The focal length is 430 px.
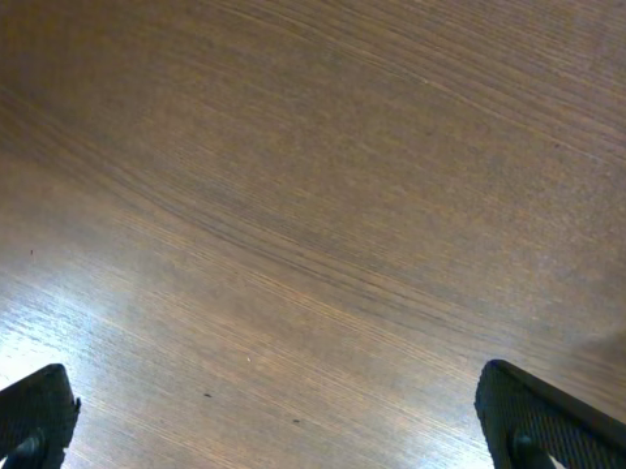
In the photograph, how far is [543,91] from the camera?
309 millimetres

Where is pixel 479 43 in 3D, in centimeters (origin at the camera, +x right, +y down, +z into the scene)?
(11.7, -13.6, 30.9)

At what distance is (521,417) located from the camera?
0.08 meters

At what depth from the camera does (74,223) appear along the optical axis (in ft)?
1.13

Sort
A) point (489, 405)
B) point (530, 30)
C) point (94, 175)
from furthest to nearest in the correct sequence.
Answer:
1. point (94, 175)
2. point (530, 30)
3. point (489, 405)

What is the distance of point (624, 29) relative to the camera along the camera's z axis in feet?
0.99

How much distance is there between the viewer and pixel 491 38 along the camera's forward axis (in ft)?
1.01

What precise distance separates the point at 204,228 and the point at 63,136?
0.471 ft

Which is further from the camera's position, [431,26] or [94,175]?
[94,175]

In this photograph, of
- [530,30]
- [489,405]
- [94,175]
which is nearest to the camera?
[489,405]

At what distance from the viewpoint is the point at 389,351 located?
33.5 cm

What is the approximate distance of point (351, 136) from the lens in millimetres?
322

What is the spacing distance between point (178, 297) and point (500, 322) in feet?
0.83

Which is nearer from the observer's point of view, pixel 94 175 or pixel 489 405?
pixel 489 405

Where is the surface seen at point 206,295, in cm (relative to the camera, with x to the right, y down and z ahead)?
(-8.8, 5.0, 34.1)

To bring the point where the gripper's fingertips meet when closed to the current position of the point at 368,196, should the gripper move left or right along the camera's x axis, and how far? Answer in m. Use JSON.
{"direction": "right", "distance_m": 0.049}

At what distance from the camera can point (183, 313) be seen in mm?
344

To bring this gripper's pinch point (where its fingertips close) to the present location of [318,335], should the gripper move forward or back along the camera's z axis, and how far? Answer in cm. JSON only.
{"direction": "forward", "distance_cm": 24.3}

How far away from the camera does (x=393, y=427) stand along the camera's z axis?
0.34 metres

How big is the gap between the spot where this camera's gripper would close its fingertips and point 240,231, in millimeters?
247

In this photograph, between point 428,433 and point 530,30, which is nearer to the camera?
point 530,30

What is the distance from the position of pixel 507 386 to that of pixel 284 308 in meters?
0.26

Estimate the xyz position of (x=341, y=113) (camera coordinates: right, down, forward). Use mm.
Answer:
(20, -91, 321)

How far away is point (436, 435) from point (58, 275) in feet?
1.12

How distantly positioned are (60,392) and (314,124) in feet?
0.88

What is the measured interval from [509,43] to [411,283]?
18.4 cm

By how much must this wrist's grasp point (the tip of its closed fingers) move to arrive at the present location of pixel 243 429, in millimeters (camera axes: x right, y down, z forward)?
(-51, 129, 255)
